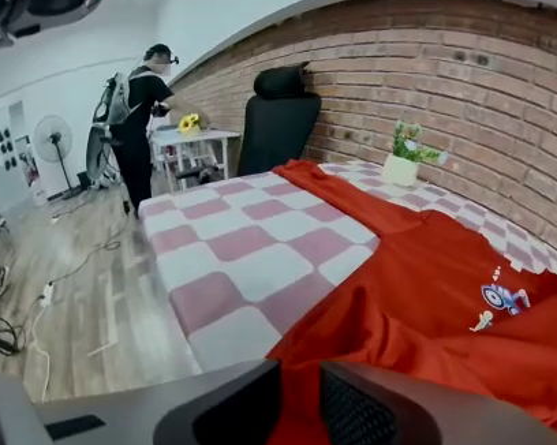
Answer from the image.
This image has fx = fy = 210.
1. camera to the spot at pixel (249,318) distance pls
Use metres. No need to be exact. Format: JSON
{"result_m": 0.18}
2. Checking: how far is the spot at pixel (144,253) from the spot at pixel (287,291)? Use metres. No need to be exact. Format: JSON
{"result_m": 1.68}
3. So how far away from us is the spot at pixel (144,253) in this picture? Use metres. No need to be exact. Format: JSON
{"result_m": 1.49}
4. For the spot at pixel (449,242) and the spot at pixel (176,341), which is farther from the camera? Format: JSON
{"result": "spot at pixel (176,341)"}
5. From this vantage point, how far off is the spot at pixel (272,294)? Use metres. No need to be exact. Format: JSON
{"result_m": 0.21}
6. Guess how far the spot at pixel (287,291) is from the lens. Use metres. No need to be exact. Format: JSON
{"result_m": 0.21}
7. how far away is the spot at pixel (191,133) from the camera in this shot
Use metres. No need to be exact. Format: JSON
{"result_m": 1.48}
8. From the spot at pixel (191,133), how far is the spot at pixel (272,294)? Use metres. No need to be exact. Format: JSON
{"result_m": 1.62}
